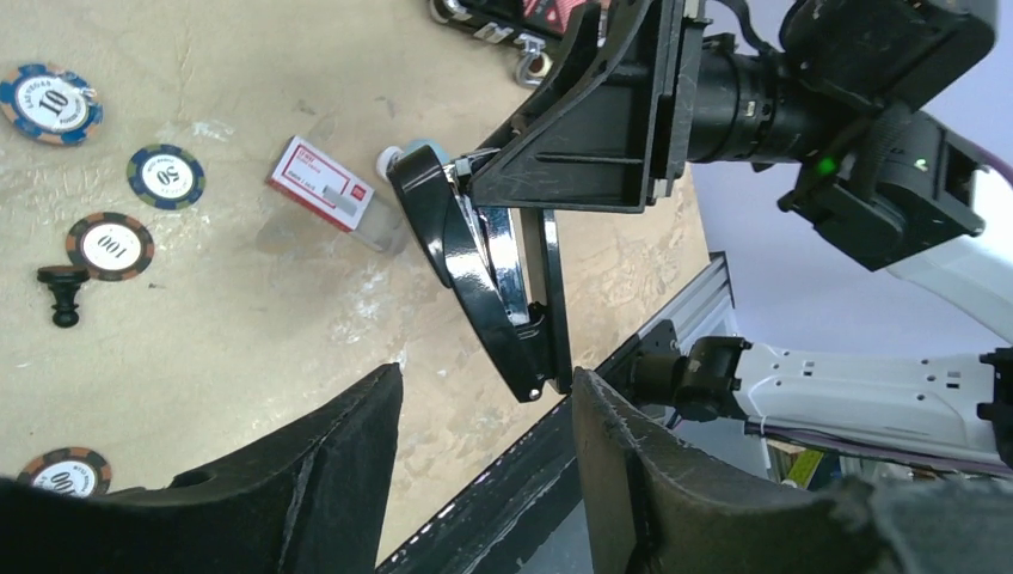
<question>Let me know whether the red-and-white box at column 311, row 178 exceeds 5.6 centimetres in width.
(a) Yes (b) No</question>
<answer>b</answer>
<question>Figure out the length of the red-and-white box at column 311, row 178.
(a) 13.7 centimetres (b) 1.5 centimetres (c) 3.2 centimetres (d) 6.6 centimetres</question>
<answer>d</answer>
